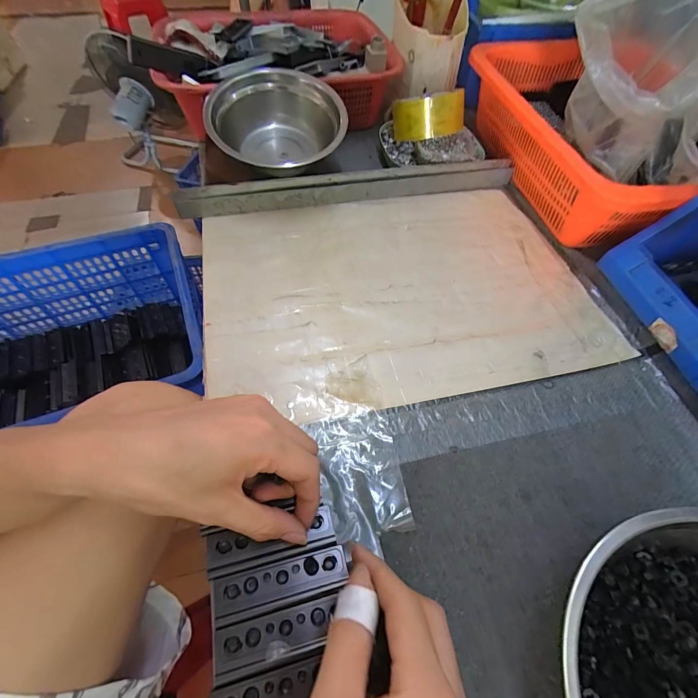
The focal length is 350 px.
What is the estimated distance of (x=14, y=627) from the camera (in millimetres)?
238

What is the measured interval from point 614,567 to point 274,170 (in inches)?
19.13

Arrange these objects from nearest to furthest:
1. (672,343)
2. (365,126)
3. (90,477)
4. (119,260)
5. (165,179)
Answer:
1. (90,477)
2. (672,343)
3. (365,126)
4. (119,260)
5. (165,179)

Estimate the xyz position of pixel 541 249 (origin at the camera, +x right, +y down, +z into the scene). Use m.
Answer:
(0.247, -0.128, 0.448)

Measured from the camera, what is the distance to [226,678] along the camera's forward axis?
21.0 cm

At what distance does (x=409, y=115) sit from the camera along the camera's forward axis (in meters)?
0.474

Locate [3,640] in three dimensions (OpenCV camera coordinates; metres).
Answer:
(-0.234, 0.197, 0.236)

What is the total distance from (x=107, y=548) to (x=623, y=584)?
0.360m

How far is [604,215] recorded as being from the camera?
0.382m

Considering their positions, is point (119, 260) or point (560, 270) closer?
point (560, 270)

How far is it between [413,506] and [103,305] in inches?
28.75

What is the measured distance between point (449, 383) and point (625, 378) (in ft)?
0.602

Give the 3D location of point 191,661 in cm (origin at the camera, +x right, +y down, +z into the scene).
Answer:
(-24.0, 47.4, 53.0)

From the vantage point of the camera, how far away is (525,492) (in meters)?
0.289

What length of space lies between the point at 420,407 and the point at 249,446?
0.571 ft

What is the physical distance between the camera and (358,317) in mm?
377

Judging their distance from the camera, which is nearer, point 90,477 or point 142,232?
point 90,477

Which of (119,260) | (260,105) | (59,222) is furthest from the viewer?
(59,222)

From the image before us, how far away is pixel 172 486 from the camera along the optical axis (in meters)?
0.194

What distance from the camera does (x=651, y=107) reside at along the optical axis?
0.325 m

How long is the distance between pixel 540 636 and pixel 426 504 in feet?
0.353

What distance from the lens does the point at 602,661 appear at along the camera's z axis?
8.64 inches

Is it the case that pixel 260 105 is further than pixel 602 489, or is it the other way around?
pixel 260 105
